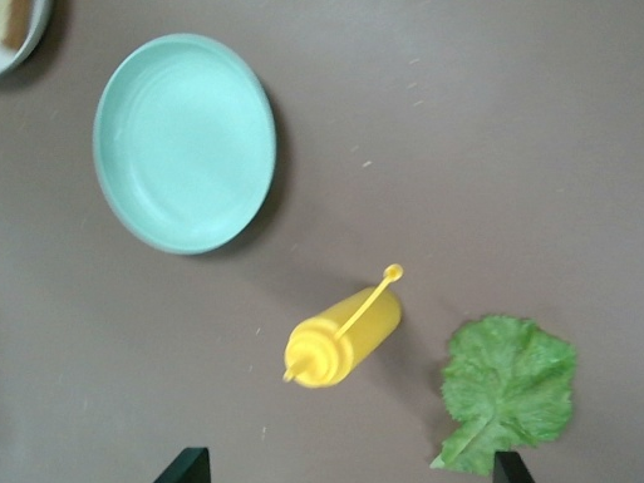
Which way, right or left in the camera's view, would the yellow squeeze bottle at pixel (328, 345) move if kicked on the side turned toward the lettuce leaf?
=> left
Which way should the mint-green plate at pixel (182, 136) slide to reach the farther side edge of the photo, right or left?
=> right
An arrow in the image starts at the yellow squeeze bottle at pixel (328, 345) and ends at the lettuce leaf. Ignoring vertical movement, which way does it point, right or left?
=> right
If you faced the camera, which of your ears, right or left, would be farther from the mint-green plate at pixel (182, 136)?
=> left
